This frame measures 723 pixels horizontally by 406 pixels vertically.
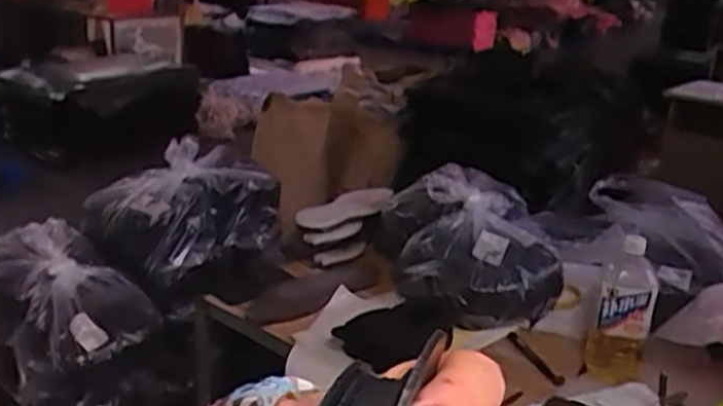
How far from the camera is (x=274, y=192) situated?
1690mm

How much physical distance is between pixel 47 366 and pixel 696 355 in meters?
1.10

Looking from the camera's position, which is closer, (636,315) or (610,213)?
(636,315)

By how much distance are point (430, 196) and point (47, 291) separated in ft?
2.45

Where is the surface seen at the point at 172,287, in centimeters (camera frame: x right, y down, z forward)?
(-39.3, 17.5, 153.3)

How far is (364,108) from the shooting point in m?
2.91

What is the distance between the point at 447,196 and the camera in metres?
1.38

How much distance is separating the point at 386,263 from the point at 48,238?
0.67 metres

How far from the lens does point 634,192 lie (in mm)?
1415

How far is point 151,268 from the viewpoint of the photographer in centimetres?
151.8

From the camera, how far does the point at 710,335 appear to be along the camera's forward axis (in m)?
1.03

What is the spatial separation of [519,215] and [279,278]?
0.49m

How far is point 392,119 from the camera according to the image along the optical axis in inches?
111.26

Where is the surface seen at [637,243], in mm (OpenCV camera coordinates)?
(420, 61, 1121)

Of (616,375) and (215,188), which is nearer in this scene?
(616,375)

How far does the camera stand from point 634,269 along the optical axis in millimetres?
1106

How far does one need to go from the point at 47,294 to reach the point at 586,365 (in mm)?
978

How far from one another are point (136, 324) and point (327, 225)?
1.365 feet

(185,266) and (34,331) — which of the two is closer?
(34,331)

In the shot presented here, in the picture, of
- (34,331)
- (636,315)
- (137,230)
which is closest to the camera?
(636,315)

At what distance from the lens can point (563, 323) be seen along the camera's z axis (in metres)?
1.32

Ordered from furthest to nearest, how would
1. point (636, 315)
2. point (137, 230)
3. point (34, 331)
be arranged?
point (137, 230), point (34, 331), point (636, 315)

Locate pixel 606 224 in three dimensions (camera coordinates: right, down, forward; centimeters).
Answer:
(46.8, 4.1, 140.8)
